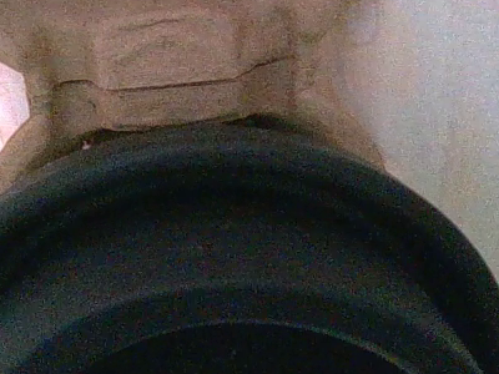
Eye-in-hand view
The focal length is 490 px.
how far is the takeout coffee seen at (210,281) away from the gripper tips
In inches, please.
About 1.8 inches.
